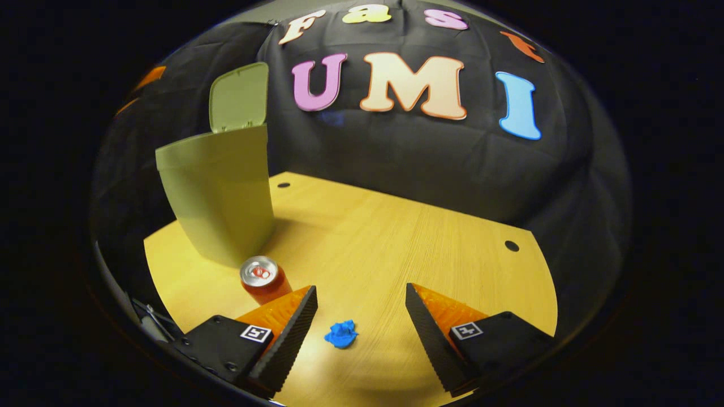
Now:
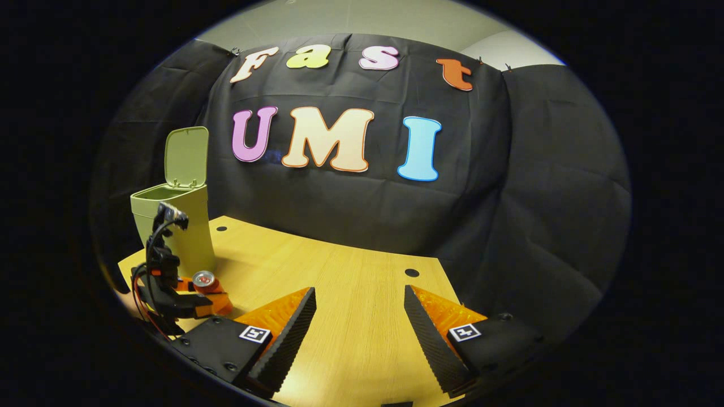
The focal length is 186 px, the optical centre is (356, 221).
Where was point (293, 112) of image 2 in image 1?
[367, 57]
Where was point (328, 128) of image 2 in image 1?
[413, 72]
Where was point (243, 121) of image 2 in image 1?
[305, 72]
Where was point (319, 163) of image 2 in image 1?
[407, 106]
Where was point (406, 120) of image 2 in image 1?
[498, 74]
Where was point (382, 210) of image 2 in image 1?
[482, 168]
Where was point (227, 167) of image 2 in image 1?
[288, 119]
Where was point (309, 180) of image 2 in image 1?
[395, 126]
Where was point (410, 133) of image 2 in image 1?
[506, 87]
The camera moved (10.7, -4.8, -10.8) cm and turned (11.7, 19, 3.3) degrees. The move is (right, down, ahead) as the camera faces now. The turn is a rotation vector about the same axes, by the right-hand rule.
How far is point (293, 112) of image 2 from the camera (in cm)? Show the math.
In image 1: (367, 57)
Lens distortion: too large to triangulate
Depth by eye ≈ 61.9 cm
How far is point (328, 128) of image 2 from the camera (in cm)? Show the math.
In image 1: (413, 72)
Lens distortion: too large to triangulate
Depth by eye ≈ 62.8 cm
